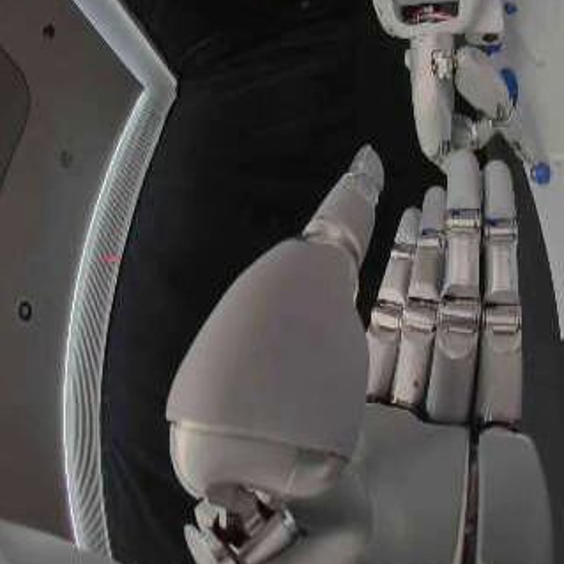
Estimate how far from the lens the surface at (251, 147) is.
0.995 metres
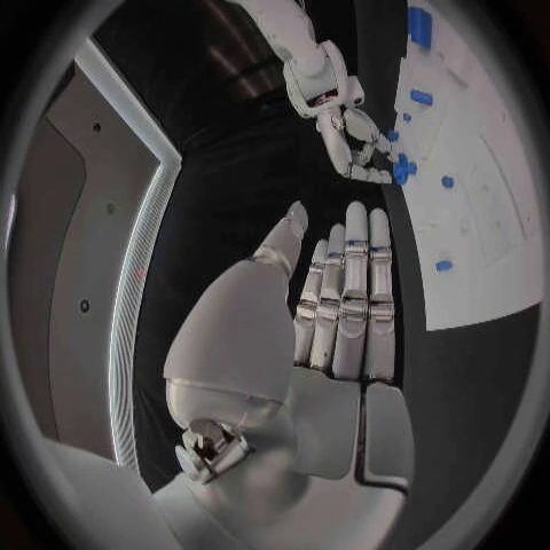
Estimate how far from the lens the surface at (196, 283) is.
0.892 metres
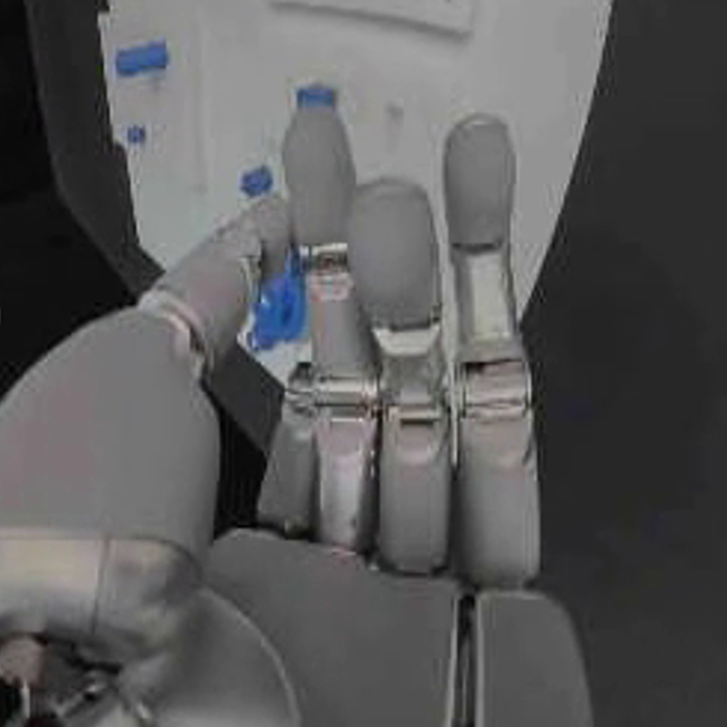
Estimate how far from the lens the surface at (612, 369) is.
0.173 metres
